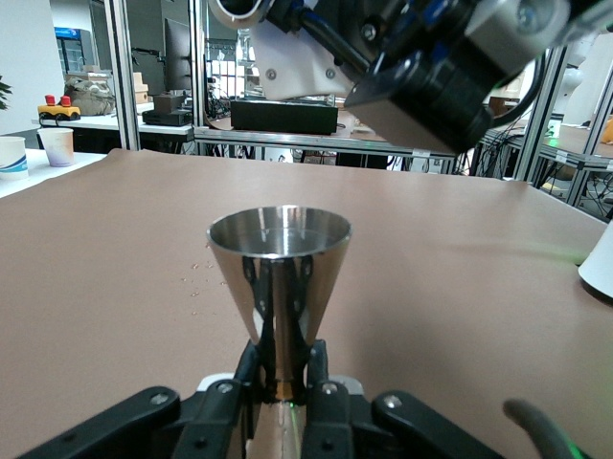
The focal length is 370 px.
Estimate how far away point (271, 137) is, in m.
1.650
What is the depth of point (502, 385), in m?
0.325
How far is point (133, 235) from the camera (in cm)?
56.4
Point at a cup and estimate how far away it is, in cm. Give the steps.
Position in the image: (56, 139)
Endpoints: (54, 128), (57, 166)
Size in pixels = √((57 - 54)² + (166 - 128)²) = 38 px
Physical size ≈ 9.3 cm
Depth = focal length · physical size / size in pixels = 370 · 9.3 / 38 = 90.6 cm
